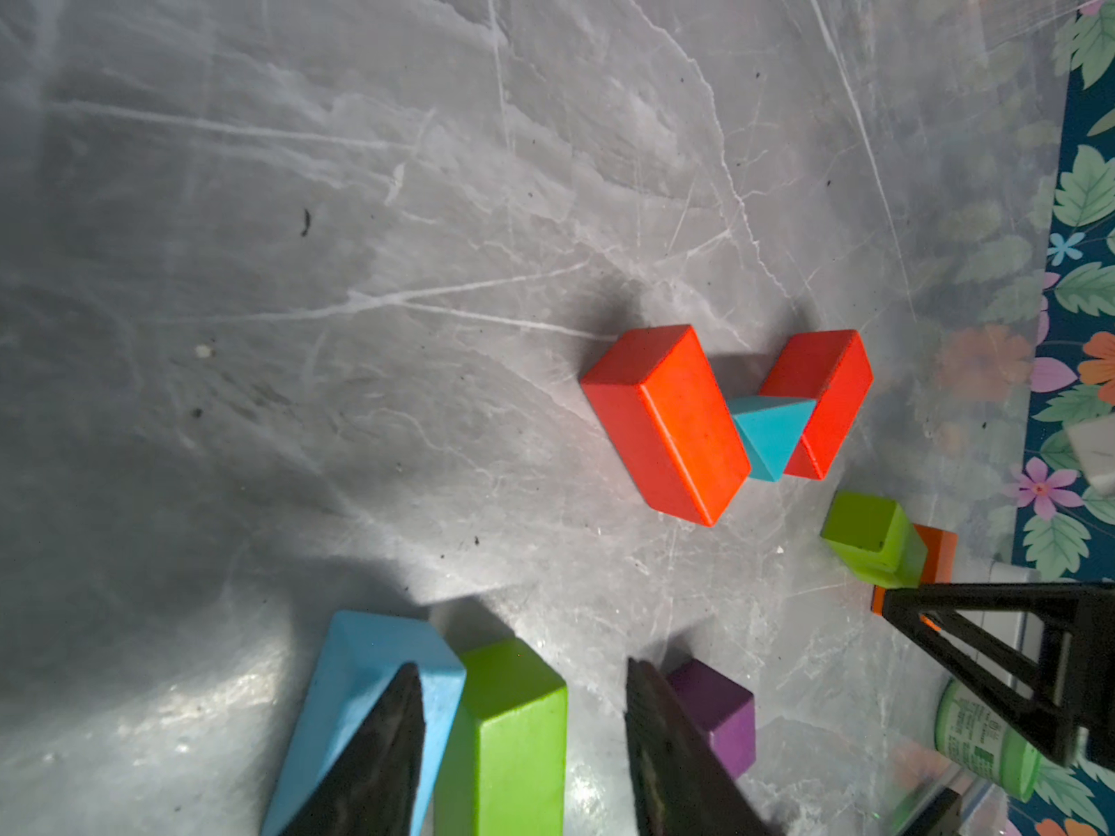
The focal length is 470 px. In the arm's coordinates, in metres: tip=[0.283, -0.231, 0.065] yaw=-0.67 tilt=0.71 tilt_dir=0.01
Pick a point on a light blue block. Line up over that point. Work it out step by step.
Light blue block: pixel (372, 646)
Where the gripper would land: (441, 594)
Error right in the image: about -0.025 m
Error up in the image: about -0.001 m
Image right, in the arm's axes = (cos(yaw), sin(yaw)) = (cos(-0.67), sin(-0.67)) = (0.784, -0.621)
Image up, in the arm's axes = (-sin(yaw), cos(yaw)) = (0.621, 0.784)
Move = error right * image right + error up * image up = -0.025 * (0.784, -0.621) + (-0.001) * (0.621, 0.784) = (-0.020, 0.015) m
Goal = tip + move = (0.283, -0.231) + (-0.020, 0.015) = (0.263, -0.216) m
Distance to move = sqrt((-0.020)^2 + 0.015^2) = 0.025 m
Lined up already (within 0.02 m)? 0.025 >= 0.02, so no
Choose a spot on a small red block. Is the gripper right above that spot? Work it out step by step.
Small red block: pixel (651, 387)
Where the gripper would land: (441, 594)
Error right in the image: about 0.054 m
Error up in the image: about 0.056 m
Image right, in the arm's axes = (cos(yaw), sin(yaw)) = (cos(-0.67), sin(-0.67)) = (0.784, -0.621)
Image up, in the arm's axes = (-sin(yaw), cos(yaw)) = (0.621, 0.784)
Move = error right * image right + error up * image up = 0.054 * (0.784, -0.621) + 0.056 * (0.621, 0.784) = (0.077, 0.010) m
Goal = tip + move = (0.283, -0.231) + (0.077, 0.010) = (0.360, -0.221) m
Distance to move = sqrt(0.077^2 + 0.010^2) = 0.078 m
Lined up (within 0.02 m)? 0.078 >= 0.02, so no
